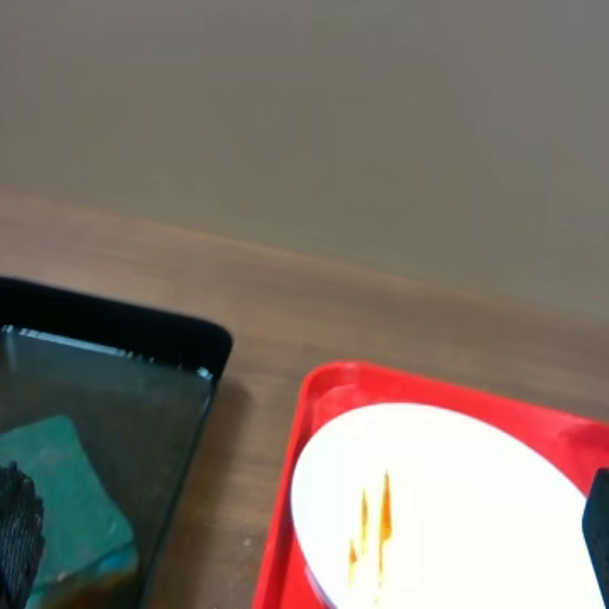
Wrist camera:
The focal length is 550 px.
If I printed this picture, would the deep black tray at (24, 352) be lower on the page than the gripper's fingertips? No.
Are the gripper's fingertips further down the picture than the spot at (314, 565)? No.
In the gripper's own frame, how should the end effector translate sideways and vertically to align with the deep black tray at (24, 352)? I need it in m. Go 0.196 m to the left and 0.120 m down.
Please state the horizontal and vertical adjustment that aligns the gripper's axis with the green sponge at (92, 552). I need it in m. The in-plane displacement from the gripper axis to the green sponge at (92, 552) amounts to 0.091 m to the left and 0.121 m down.
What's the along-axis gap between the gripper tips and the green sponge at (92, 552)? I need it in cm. The green sponge at (92, 552) is 8.8 cm ahead.
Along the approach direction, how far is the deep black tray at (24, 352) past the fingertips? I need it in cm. Still 24.9 cm.
